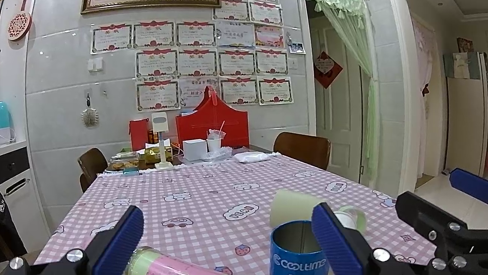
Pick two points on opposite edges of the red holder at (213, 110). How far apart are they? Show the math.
True size ~ 35.0 cm
Edges: (188, 114), (247, 118)
Size in pixels = sqrt((247 - 188)**2 + (118 - 114)**2) = 59 px
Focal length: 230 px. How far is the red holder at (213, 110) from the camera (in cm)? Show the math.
Distance from the camera = focal length * true size / size in pixels = 230 * 35.0 / 59 = 136.4 cm
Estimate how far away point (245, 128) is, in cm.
137.4
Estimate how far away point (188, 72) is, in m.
1.424
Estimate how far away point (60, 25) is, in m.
1.102
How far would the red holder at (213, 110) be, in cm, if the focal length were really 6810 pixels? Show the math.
Distance from the camera = focal length * true size / size in pixels = 6810 * 35.0 / 59 = 4039.8 cm
